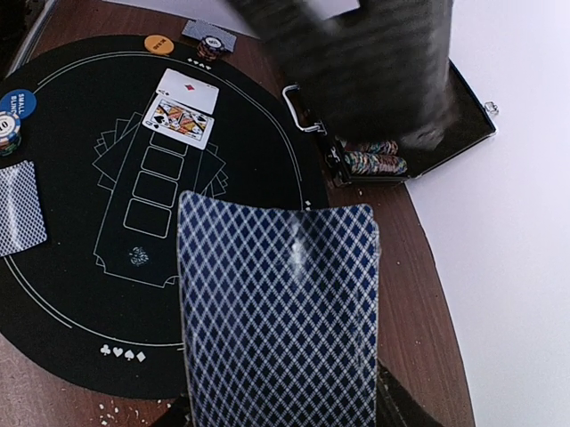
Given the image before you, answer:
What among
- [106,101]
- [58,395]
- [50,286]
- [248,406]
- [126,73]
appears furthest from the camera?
[126,73]

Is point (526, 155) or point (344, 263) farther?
point (526, 155)

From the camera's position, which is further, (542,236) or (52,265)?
(542,236)

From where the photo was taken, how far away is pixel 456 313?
52.0 cm

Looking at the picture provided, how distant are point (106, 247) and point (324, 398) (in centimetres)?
25.1

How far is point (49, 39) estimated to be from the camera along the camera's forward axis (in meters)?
0.28

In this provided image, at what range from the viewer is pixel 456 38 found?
0.52m

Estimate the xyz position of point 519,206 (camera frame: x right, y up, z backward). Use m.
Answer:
(0.420, 0.007, -0.440)

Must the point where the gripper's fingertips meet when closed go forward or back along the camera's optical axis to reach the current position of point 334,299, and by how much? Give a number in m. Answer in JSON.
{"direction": "back", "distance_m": 0.017}

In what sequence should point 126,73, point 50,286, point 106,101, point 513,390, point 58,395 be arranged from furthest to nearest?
point 513,390, point 126,73, point 106,101, point 50,286, point 58,395

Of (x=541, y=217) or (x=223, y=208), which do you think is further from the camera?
(x=541, y=217)

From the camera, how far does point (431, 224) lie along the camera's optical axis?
0.58 meters

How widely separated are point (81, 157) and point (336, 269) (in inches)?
11.84

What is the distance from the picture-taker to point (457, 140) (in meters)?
0.52

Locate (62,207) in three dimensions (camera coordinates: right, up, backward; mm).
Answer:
(-214, 3, -232)

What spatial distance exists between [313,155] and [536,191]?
0.41 m

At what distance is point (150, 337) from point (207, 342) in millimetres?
215

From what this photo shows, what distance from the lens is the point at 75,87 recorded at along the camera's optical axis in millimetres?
283

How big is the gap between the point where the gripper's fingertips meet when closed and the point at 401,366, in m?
0.39

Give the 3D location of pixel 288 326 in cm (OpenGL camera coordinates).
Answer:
(0.0, -2.9, -7.2)

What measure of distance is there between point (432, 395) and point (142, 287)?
47.0cm

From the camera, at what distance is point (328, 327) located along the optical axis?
2.89 inches

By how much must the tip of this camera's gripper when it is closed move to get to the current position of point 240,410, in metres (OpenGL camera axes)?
(-0.013, 0.006, 0.030)

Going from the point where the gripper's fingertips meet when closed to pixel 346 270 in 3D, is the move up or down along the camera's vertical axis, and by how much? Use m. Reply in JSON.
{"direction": "up", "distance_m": 0.039}

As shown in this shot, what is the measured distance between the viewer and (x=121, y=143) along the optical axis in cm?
29.6

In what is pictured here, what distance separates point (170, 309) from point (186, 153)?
0.18 metres

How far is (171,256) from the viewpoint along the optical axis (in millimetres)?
280
